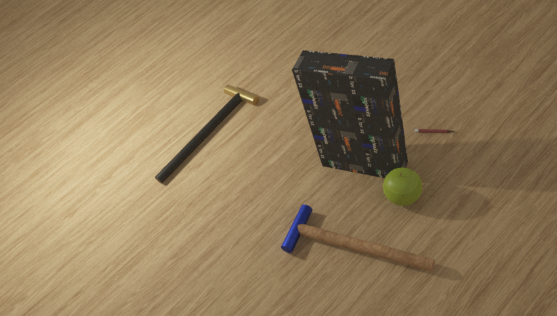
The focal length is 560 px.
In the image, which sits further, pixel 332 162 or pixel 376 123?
pixel 332 162

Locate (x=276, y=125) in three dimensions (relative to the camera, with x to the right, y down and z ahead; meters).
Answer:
(-0.006, -0.084, 1.457)

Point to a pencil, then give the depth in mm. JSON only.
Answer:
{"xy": [433, 131], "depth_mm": 1305}

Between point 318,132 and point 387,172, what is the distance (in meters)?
0.175

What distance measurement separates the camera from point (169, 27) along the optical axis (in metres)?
1.873

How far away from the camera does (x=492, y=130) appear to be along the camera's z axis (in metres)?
1.272

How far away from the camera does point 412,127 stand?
4.386ft

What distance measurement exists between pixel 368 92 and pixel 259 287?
1.501 feet

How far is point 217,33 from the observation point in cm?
177.9

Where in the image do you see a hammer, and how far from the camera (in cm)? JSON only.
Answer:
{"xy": [349, 242], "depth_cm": 115.6}

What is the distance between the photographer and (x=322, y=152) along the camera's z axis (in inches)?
50.58

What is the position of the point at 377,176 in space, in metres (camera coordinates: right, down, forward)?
(0.223, 0.042, 1.271)

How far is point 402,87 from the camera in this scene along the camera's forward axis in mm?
1428

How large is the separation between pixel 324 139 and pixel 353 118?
0.392ft

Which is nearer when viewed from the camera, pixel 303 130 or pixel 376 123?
pixel 376 123

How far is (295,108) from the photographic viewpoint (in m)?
1.478

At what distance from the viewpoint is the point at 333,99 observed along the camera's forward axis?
44.20 inches

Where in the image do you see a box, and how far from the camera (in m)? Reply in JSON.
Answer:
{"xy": [353, 111], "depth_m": 1.126}

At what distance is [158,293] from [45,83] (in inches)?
37.96

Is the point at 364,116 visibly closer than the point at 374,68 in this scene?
No
